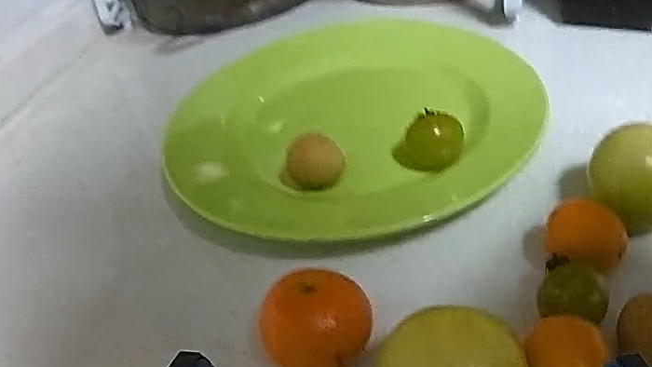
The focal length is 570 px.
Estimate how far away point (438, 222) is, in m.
0.27
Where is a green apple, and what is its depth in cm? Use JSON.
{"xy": [638, 178], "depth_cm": 23.5}
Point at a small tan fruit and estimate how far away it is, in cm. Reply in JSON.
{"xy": [313, 160], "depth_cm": 27.7}
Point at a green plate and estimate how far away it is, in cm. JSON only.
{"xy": [359, 132], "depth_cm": 32.8}
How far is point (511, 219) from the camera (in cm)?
27.0
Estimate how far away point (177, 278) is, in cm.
25.7
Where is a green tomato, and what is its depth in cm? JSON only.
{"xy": [434, 141], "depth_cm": 28.1}
